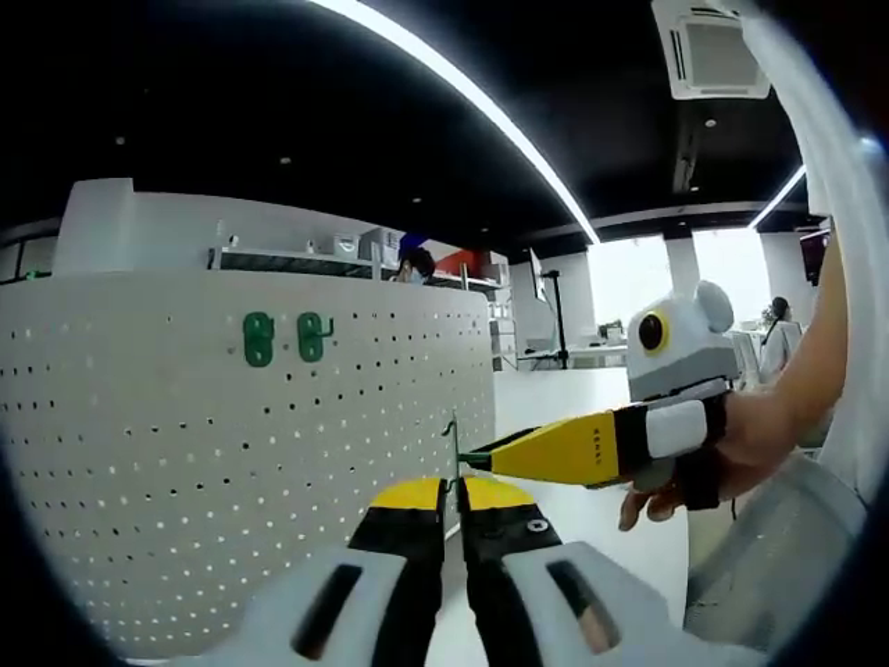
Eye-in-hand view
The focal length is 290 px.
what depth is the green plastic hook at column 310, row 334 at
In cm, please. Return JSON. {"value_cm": 25}
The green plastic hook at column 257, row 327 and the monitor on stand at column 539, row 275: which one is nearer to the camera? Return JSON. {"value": "green plastic hook"}
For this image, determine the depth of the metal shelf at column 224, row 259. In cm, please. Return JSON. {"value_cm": 169}
